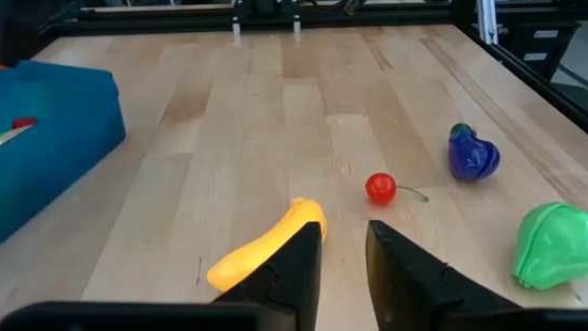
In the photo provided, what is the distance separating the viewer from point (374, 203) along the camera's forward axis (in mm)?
289

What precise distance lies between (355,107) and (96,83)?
27.5cm

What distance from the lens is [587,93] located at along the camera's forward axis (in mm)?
2125

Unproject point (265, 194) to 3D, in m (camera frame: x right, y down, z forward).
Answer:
(-0.025, 0.026, 0.302)

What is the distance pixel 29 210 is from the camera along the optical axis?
28.7cm

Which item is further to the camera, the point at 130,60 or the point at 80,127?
the point at 130,60

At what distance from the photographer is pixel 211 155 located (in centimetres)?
34.8

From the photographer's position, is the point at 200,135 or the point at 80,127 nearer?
the point at 80,127

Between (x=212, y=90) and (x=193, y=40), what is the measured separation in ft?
0.649

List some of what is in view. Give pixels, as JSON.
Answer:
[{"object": "banana", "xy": [263, 252]}]

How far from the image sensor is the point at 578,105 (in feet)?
1.305

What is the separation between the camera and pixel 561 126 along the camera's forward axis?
37.0 centimetres

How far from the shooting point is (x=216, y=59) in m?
0.536

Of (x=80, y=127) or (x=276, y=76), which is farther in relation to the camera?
(x=276, y=76)

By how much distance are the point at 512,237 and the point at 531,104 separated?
0.239 meters

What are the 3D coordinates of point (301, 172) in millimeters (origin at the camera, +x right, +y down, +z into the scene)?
(8, 7, 324)

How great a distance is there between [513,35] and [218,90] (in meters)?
0.582

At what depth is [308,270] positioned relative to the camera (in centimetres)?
7.1
